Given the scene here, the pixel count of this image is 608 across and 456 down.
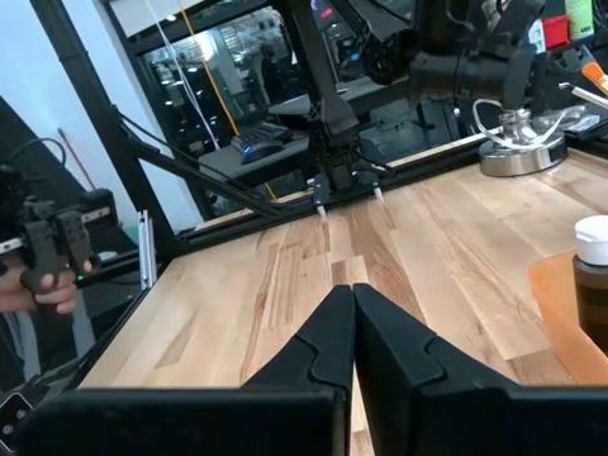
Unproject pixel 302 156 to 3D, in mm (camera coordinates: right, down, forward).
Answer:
(-4, -194, 1117)

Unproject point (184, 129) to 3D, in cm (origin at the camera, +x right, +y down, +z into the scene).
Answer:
(-102.5, -84.4, 356.5)

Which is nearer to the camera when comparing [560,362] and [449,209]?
[560,362]

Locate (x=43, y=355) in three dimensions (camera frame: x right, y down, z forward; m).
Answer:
(-0.815, 0.399, 1.307)

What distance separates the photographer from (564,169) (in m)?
0.576

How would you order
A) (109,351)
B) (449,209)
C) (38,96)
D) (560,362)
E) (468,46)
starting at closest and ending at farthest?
(560,362) → (468,46) → (109,351) → (449,209) → (38,96)

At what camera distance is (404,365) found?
63mm

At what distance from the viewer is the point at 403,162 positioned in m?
0.804

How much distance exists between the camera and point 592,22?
2188 millimetres

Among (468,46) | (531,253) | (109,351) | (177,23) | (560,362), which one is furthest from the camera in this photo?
(177,23)

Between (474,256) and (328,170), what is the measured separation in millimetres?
359

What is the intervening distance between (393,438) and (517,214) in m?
0.505

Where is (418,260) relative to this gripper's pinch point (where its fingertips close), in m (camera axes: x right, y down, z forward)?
(0.122, 0.020, 0.377)

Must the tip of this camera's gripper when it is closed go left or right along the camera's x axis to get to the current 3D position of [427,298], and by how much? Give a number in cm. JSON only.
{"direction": "right", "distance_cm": 11.0}

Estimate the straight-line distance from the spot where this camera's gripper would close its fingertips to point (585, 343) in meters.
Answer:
0.180

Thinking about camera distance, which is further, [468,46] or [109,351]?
[109,351]

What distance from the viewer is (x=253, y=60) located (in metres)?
3.521

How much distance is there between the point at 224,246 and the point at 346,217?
0.239 metres

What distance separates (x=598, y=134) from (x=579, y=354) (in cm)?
49.3

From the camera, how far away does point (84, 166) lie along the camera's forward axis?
131.32 inches

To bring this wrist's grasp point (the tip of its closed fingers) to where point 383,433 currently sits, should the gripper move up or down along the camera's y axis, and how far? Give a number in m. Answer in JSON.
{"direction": "down", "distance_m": 0.020}

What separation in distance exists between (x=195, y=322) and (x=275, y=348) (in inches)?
6.26

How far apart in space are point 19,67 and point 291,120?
328.3 cm

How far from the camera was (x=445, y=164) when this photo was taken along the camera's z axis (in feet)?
2.420

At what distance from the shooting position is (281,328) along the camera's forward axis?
45.2 centimetres

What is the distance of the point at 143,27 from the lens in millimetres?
3632

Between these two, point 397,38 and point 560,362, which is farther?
point 397,38
